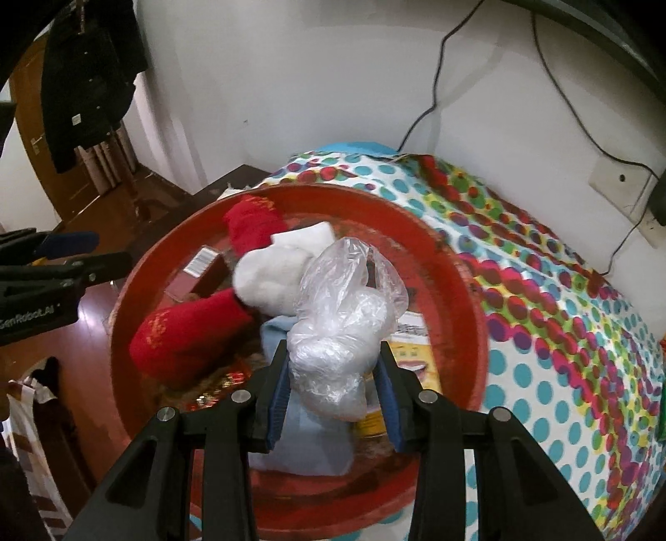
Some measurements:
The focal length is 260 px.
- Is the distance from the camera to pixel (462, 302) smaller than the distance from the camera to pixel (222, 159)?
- Yes.
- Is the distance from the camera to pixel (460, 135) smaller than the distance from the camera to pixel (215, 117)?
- Yes.
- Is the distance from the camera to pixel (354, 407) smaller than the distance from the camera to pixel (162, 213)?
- Yes.
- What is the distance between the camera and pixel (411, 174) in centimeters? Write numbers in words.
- Thirty-three centimetres.
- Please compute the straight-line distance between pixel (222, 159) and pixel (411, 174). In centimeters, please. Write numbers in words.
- Seventy-three centimetres.
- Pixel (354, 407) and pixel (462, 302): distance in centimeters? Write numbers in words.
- Fourteen centimetres.
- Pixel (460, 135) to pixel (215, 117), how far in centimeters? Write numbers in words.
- Seventy-one centimetres.
